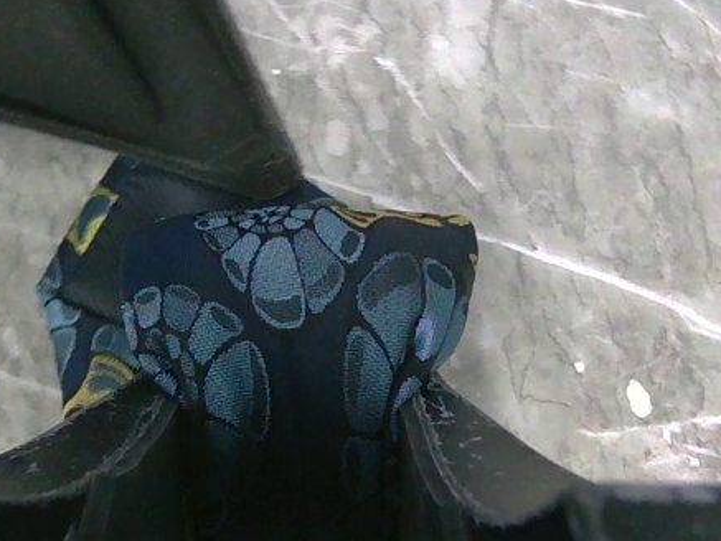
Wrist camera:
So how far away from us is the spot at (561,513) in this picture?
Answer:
about 3.5 cm
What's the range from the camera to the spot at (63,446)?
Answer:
about 8.2 cm
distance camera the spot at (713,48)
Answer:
about 19.8 cm
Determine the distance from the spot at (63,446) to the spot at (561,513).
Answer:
about 6.5 cm
